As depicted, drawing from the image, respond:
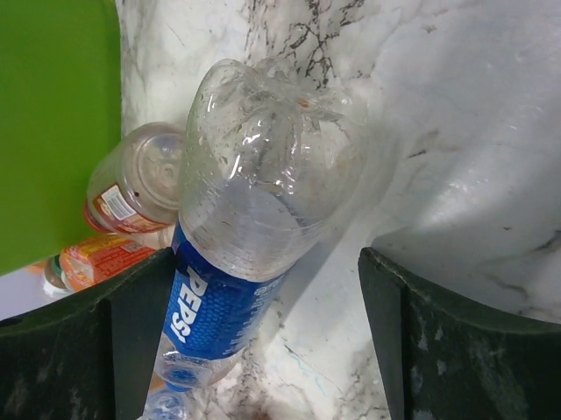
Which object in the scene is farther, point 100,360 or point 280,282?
point 280,282

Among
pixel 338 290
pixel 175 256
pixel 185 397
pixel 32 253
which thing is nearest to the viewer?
pixel 175 256

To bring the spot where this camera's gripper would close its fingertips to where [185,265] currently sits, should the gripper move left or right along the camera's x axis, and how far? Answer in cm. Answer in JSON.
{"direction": "left", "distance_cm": 3.4}

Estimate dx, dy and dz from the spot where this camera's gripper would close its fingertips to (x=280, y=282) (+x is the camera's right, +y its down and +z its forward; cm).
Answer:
(0.5, 1.2, 0.4)

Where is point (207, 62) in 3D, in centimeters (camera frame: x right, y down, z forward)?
(-4.1, -8.1, 18.4)

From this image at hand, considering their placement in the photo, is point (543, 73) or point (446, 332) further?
point (543, 73)

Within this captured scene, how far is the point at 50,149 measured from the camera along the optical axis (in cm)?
24.6

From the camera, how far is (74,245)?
0.288 m

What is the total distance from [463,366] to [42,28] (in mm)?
264

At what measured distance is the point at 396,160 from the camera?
13.0 centimetres

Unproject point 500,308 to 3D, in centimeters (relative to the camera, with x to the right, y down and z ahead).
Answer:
(7.6, 3.4, 12.0)

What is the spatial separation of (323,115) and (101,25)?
0.199m

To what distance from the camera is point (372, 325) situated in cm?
13.0

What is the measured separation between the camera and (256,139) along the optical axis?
10.0 cm

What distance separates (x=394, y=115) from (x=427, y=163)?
2.1 cm

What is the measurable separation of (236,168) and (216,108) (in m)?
0.021

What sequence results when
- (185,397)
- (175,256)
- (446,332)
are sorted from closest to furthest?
(446,332) < (175,256) < (185,397)

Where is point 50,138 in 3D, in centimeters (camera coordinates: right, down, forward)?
(-16.5, -5.3, 24.1)

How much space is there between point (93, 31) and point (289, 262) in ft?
0.680

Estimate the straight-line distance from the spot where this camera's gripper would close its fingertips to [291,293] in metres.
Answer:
0.053

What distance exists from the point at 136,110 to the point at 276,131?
191 mm

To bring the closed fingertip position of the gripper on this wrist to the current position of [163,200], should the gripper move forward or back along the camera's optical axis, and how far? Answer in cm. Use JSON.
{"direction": "forward", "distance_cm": 2.9}

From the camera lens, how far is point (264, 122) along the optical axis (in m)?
0.101

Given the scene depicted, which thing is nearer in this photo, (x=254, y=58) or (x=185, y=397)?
(x=254, y=58)

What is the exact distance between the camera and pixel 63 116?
0.784 ft

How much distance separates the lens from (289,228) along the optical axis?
114 mm

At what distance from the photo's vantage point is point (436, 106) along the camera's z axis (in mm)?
115
